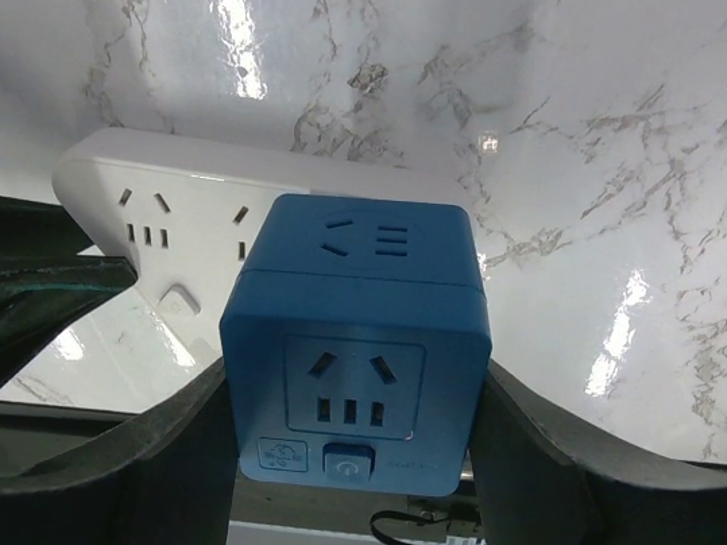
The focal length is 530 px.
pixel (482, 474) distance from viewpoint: 12.1 cm
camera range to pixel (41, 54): 18.7 cm
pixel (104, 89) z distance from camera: 19.3 cm
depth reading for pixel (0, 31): 18.3 cm
